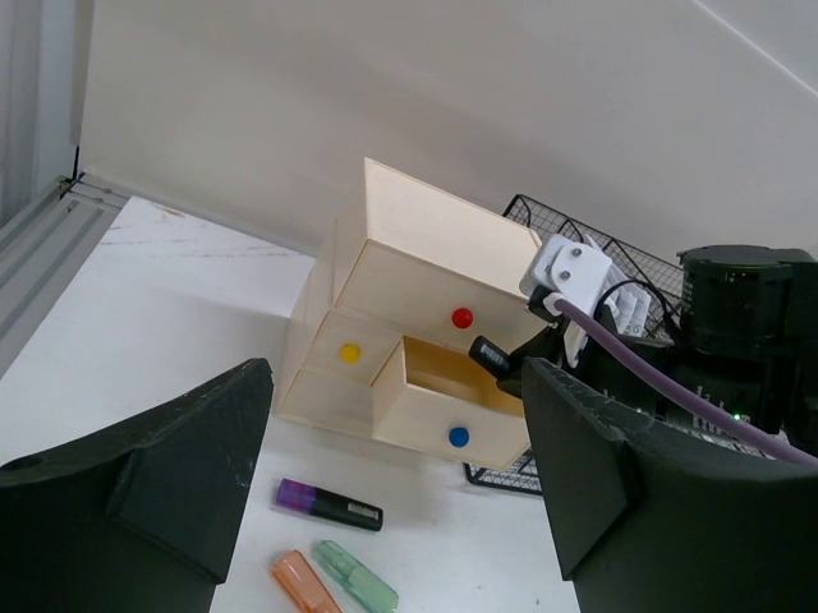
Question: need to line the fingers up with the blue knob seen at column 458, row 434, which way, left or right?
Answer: Right.

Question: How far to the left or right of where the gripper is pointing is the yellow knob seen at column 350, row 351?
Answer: Left 5.2 cm.

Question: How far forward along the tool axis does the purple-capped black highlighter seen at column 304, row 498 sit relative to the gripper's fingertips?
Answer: 7.5 cm.

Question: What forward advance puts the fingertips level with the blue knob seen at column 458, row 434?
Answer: 12.0 cm.

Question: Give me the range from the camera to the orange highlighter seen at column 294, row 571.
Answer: 40.7 cm.

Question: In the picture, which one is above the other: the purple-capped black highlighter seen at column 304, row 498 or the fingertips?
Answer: The fingertips.

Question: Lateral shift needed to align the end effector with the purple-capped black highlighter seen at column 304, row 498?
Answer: Left 9.3 cm.

